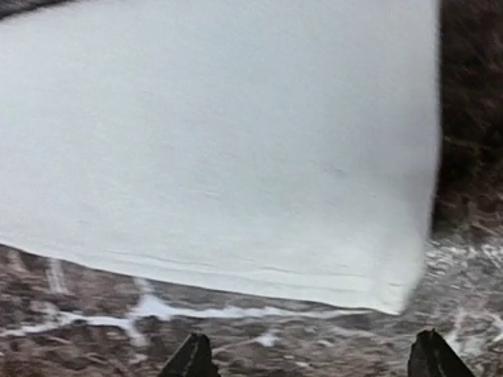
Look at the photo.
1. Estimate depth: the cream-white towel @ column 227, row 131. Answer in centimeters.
16.3cm
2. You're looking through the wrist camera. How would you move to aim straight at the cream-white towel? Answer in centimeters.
left: 3.1cm, then up: 1.5cm
